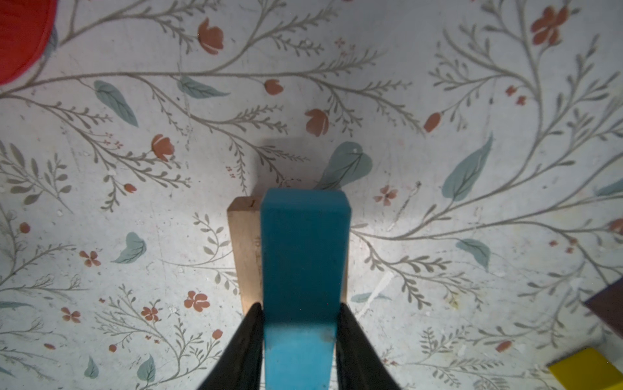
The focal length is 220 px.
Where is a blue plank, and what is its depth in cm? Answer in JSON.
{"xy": [306, 218], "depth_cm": 7.1}
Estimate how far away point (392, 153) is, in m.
0.11
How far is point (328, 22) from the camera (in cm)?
8.9
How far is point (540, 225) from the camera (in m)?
0.12
